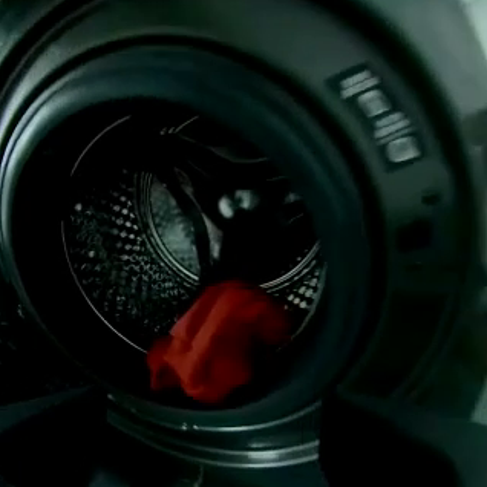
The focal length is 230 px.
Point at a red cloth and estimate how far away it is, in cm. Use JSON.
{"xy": [205, 359], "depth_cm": 23.1}
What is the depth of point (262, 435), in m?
0.23
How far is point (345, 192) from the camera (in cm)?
10.3
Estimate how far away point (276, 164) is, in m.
0.11
